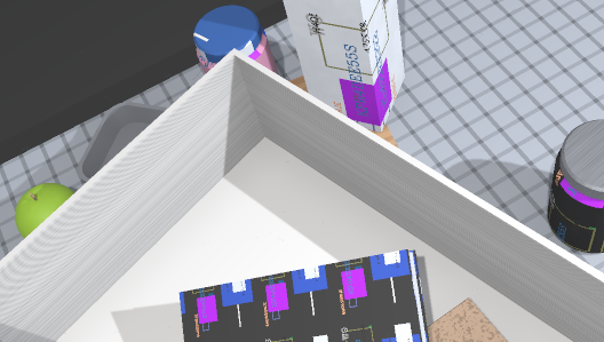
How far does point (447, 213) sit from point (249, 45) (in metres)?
0.230

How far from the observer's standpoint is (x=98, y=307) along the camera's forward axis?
68.7 cm

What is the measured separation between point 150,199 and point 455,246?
0.261m

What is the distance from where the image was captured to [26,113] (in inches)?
82.05

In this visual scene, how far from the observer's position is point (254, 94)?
69.5 centimetres

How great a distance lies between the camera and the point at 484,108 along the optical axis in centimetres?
73.4

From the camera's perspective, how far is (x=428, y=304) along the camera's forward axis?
632 mm

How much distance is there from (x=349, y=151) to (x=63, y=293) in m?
0.264

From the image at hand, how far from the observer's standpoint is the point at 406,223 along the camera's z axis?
661mm

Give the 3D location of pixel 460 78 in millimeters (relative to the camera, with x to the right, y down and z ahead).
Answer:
(154, -90, 759)

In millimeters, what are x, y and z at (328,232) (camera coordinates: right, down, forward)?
(24, 54, 686)

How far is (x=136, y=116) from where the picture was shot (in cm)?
78.8

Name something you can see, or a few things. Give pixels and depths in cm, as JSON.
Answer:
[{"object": "jar", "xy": [599, 185], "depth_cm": 55.7}, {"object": "box", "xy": [342, 15], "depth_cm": 62.2}]

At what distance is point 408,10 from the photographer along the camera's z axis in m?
0.820
